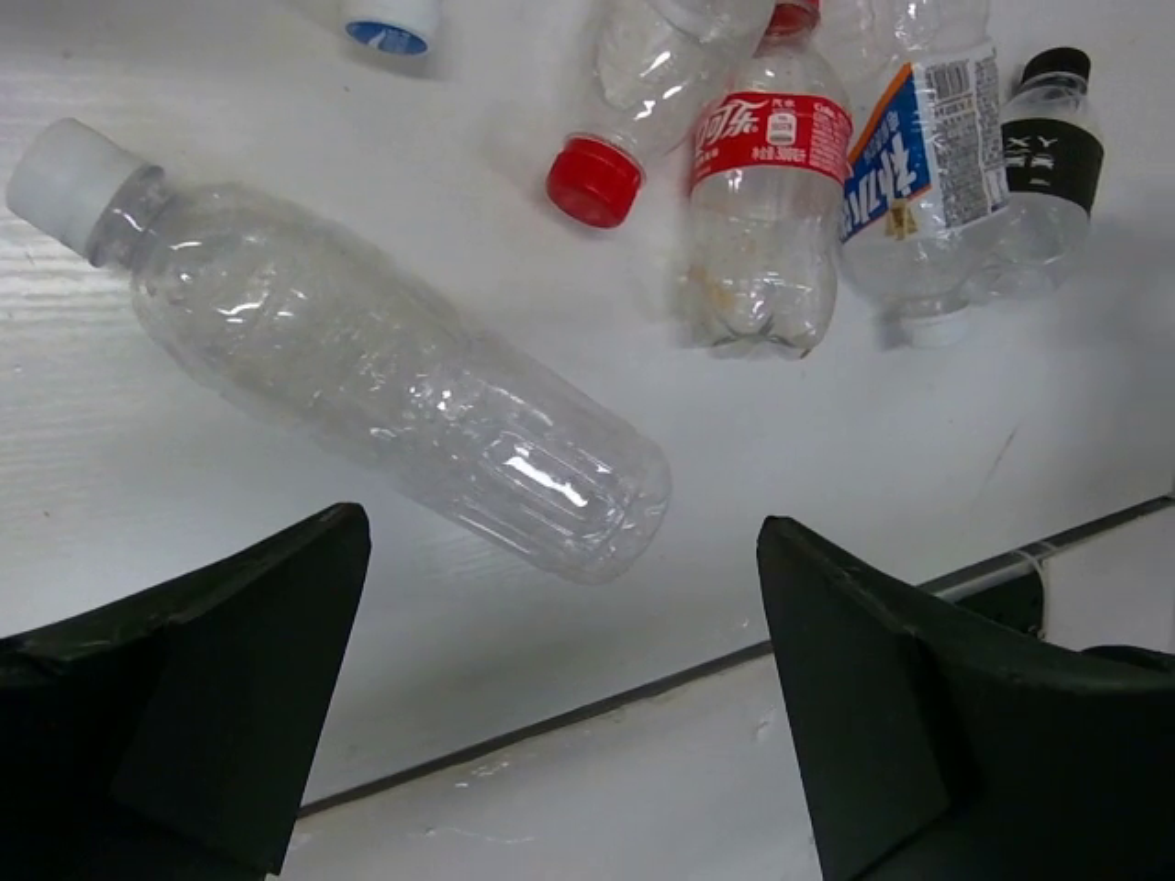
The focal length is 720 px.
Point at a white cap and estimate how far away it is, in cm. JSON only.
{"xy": [70, 186], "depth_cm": 21.1}
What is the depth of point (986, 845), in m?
0.068
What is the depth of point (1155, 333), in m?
0.527
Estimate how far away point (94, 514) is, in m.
0.226
